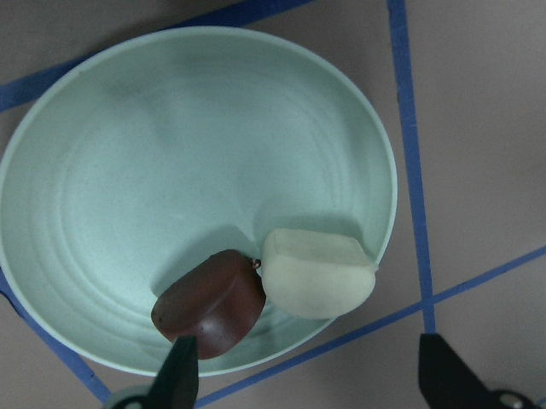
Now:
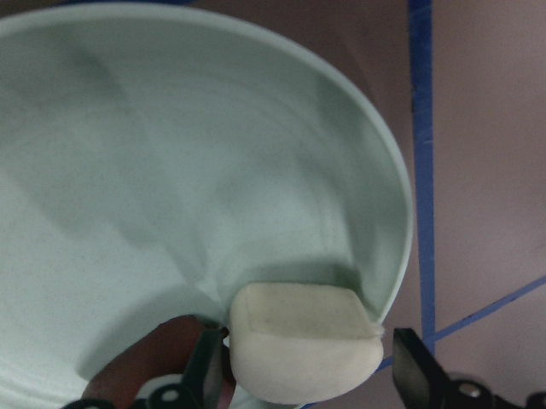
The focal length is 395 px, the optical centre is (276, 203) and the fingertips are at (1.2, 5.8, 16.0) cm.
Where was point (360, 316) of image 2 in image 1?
[359, 253]
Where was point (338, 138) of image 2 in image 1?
[341, 118]
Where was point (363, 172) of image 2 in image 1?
[360, 144]
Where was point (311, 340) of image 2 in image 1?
[320, 263]
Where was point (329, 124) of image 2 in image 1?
[334, 107]
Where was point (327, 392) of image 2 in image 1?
[333, 308]
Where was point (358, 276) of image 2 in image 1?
[359, 228]
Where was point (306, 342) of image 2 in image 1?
[317, 264]
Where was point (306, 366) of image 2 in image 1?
[317, 283]
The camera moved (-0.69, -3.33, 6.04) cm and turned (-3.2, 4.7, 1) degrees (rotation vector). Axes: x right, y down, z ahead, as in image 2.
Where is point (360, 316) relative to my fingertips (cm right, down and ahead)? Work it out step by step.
In image 1: (359, 253)
Lens distortion: small
With the camera's turn undone = (359, 253) rotated by (3.2, -4.7, -1) degrees = (326, 229)
Disparity in y = 229 − 316 = -87 px
Pixels from centre = 229 − 203 = 26 px
Depth = (focal length × move down − pixels from centre × move ahead) ÷ disparity = (395 × (-3.33) − 26 × 6.04) ÷ (-87) = (-1315.35 − 157.04) ÷ (-87) = -1472.39 ÷ (-87) = 16.9 cm
Right of the camera = (x − centre x) × depth ÷ focal length = (360 − 276) × 16.9 ÷ 395 = 3.6 cm
Down from the camera = (y − centre y) × depth ÷ focal length = (316 − 203) × 16.9 ÷ 395 = 4.8 cm
Offset = (right, down, depth) − fingertips = (3.6, 4.8, 16.9) − (1.2, 5.8, 16.0) = (2.4, -1.0, 0.9) cm
Between the fingers? maybe
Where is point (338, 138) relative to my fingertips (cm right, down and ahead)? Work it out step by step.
In image 1: (341, 118)
Lens distortion: small
With the camera's turn undone = (341, 118) rotated by (3.2, -4.7, -1) degrees = (307, 95)
Disparity in y = 95 − 138 = -43 px
Pixels from centre = 95 − 203 = -108 px
Depth = (focal length × move down − pixels from centre × move ahead) ÷ disparity = (395 × (-3.33) − (-108) × 6.04) ÷ (-43) = (-1315.35 − (-652.32)) ÷ (-43) = -663.03 ÷ (-43) = 15.4 cm
Right of the camera = (x − centre x) × depth ÷ focal length = (338 − 276) × 15.4 ÷ 395 = 2.4 cm
Down from the camera = (y − centre y) × depth ÷ focal length = (138 − 203) × 15.4 ÷ 395 = -2.5 cm
Offset = (right, down, depth) − fingertips = (2.4, -2.5, 15.4) − (1.2, 5.8, 16.0) = (1.2, -8.3, -0.6) cm
Between the fingers? no
